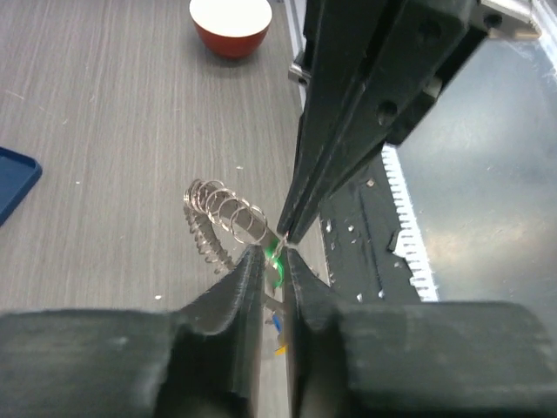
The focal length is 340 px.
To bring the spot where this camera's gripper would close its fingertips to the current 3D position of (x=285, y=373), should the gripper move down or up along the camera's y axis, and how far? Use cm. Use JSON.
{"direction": "down", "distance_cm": 14.6}

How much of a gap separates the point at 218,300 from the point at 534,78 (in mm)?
763

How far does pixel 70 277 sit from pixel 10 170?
0.16 m

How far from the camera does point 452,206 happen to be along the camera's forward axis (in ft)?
1.52

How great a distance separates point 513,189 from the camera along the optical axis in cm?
49.3

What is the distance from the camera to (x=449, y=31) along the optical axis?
11.2 centimetres

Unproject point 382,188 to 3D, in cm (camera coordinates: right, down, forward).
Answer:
(13.9, -3.0, 45.9)

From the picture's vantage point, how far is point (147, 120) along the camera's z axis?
1.500 feet

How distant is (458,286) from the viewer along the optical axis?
1.351ft

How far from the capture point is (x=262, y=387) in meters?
0.34

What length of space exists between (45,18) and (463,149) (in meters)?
0.66

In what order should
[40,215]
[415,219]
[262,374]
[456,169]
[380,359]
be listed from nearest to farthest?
[380,359] < [262,374] < [40,215] < [415,219] < [456,169]

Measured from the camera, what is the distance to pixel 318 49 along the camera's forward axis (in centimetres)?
13.4

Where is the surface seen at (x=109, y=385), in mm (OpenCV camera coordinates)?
(-15, 15, 30)

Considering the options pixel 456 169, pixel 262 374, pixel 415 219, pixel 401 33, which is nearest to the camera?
pixel 401 33

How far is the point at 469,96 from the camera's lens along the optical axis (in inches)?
22.39

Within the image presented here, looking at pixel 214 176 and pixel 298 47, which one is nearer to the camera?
pixel 214 176

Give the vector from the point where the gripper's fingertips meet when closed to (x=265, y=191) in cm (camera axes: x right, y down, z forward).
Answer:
(-1.5, -4.3, 28.6)

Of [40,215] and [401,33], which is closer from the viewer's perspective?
[401,33]

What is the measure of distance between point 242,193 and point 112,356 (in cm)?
40.0

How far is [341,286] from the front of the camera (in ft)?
1.29

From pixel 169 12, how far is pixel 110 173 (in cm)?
31.8

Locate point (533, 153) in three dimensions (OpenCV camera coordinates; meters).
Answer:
(0.401, -0.090, 0.531)

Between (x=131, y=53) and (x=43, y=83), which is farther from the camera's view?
(x=131, y=53)

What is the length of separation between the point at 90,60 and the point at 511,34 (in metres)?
0.54

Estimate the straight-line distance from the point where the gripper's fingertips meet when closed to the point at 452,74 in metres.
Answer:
0.11

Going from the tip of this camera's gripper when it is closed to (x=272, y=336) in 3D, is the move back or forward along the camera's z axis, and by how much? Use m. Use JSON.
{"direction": "forward", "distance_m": 0.210}
